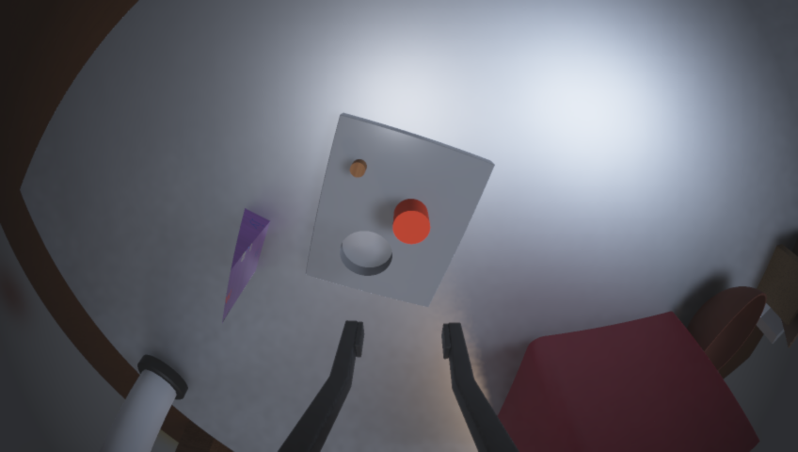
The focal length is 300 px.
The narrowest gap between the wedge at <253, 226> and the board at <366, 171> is 35 mm.
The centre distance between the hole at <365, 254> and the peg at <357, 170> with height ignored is 62 mm.
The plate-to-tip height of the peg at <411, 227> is 18 mm.
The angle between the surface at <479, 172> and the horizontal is 0°.
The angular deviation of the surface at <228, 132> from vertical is 90°.
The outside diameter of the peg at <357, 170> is 9 mm.
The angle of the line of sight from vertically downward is 27°.
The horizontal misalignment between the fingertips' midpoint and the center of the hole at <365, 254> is 27 mm.
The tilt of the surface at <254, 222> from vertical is 0°.
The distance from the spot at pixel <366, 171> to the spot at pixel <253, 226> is 88 mm.
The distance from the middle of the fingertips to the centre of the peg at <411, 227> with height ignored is 23 mm.
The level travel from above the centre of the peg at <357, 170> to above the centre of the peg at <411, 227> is 44 mm.
